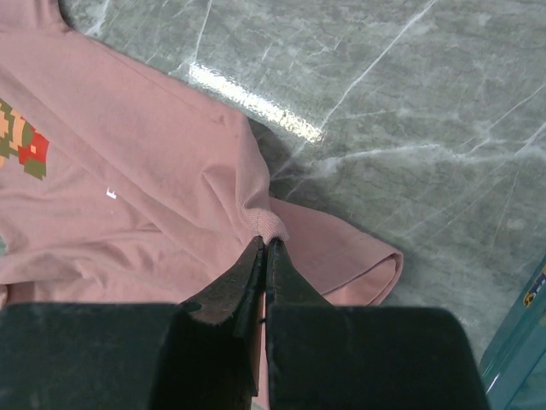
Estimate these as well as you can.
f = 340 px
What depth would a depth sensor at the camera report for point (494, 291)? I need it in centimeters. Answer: 23.9cm
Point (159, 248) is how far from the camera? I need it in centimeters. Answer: 30.6cm
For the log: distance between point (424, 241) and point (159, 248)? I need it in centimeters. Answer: 22.5cm
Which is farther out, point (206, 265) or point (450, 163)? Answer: point (206, 265)
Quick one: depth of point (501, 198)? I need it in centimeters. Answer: 23.4cm
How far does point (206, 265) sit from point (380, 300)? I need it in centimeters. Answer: 14.6cm
